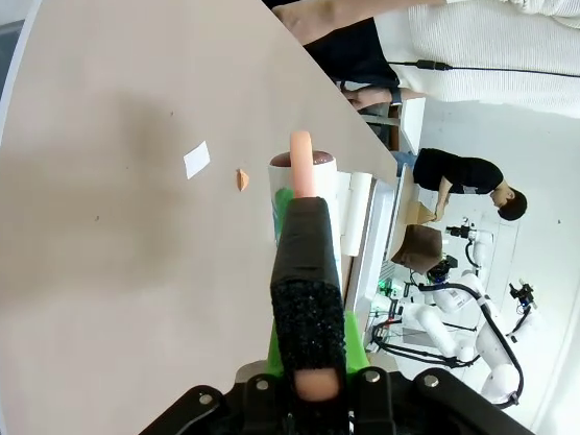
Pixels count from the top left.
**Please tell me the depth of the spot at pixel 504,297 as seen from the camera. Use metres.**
Maybe 3.303 metres.

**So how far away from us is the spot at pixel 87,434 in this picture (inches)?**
Roughly 8.6 inches from the viewpoint.

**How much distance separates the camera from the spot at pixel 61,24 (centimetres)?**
Close to 16.5 centimetres.

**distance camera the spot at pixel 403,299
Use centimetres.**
About 256.7 centimetres from the camera.

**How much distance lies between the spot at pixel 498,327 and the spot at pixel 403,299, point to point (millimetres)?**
Best guess: 1472 millimetres.

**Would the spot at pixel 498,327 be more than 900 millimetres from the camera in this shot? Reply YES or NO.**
YES.

